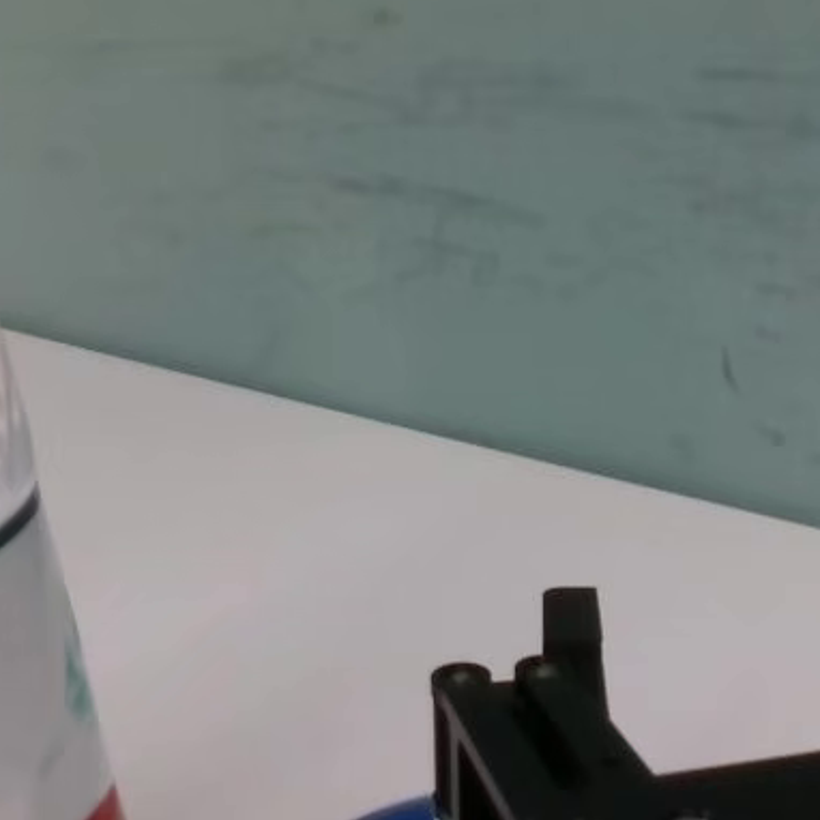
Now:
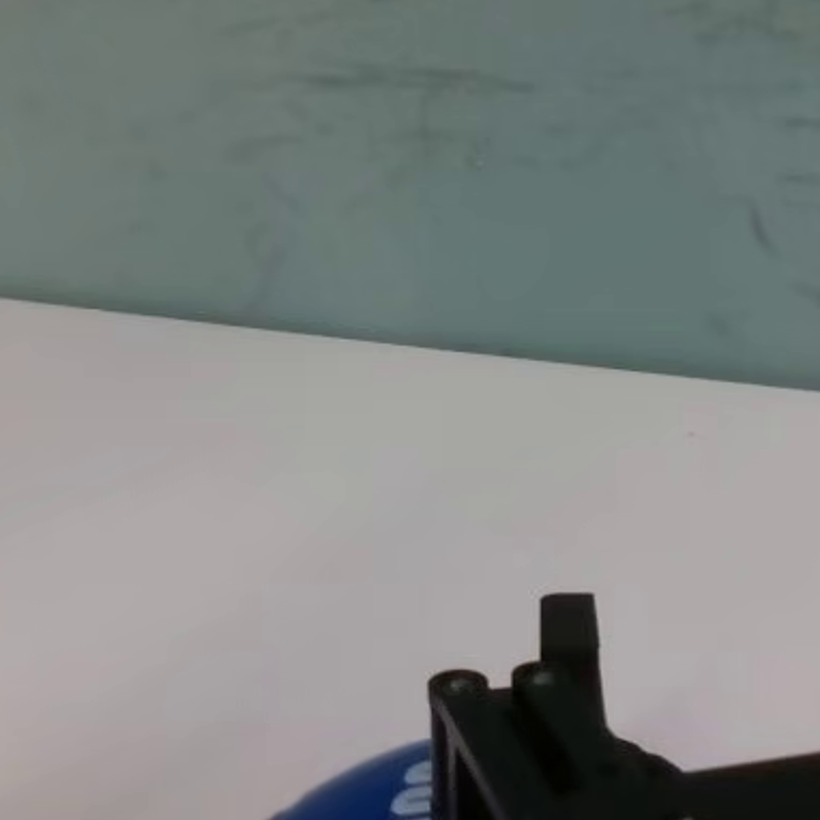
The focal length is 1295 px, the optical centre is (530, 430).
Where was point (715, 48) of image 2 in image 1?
[706, 215]
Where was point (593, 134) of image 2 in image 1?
[589, 269]
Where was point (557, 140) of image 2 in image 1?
[554, 269]
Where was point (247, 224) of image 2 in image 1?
[250, 297]
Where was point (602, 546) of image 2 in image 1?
hidden
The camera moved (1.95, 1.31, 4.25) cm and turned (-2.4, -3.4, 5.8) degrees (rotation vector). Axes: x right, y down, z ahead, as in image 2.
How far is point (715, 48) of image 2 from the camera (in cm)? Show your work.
In image 1: (706, 215)
Lens distortion: small
Without the rotation = (706, 215) rotated by (2.4, 3.4, -5.8) degrees = (761, 136)
Disparity in y = 136 - 48 = 88 px
Pixels from centre = 136 - 430 = -294 px
Depth = (focal length · move down - pixels from centre · move ahead) / disparity = (1295 · 1.31 - (-294) · 4.25) / 88 = (1696.45 - (-1249.5)) / 88 = 2945.95 / 88 = 33.5 cm
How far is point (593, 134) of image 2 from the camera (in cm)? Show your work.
In image 1: (589, 269)
Lens distortion: small
Without the rotation = (589, 269) rotated by (2.4, 3.4, -5.8) degrees = (647, 204)
Disparity in y = 204 - 134 = 70 px
Pixels from centre = 204 - 430 = -226 px
Depth = (focal length · move down - pixels from centre · move ahead) / disparity = (1295 · 1.31 - (-226) · 4.25) / 70 = (1696.45 - (-960.5)) / 70 = 2656.95 / 70 = 38.0 cm
